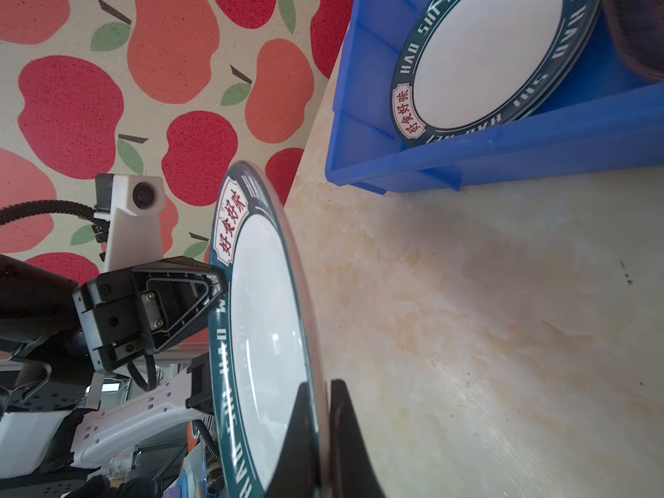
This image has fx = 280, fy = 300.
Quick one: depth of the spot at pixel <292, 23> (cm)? It's about 52.4 centimetres away.
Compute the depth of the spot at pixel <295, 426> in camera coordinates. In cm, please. Depth: 7.4 centimetres.
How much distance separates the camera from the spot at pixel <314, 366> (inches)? Its depth is about 3.1 inches.
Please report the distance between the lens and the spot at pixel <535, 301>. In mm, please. 213 millimetres from the camera.
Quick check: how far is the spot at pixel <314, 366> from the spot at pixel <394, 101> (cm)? 32.1 centimetres or so.
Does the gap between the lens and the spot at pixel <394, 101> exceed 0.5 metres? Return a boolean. false
